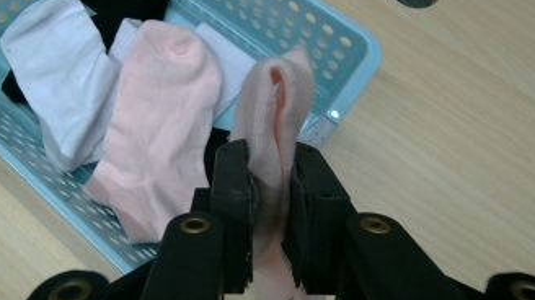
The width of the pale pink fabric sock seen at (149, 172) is 7 centimeters.
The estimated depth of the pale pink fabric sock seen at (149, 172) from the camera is 26 centimeters.
